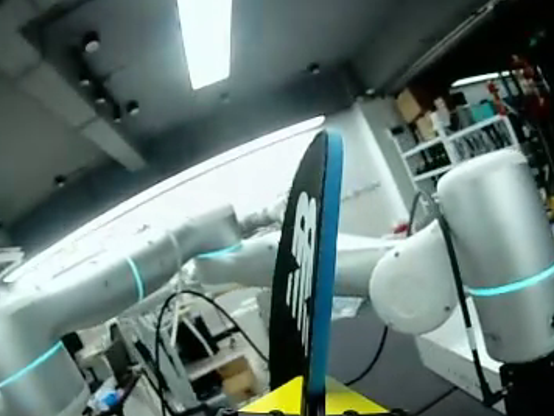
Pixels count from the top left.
the point at column 41, row 229 range from camera: 4.6 metres
nearest to cam (the point at column 212, row 0|the point at column 212, row 165): the point at column 212, row 0
the point at column 41, row 229 to the point at column 212, row 165 dist: 3.2 metres
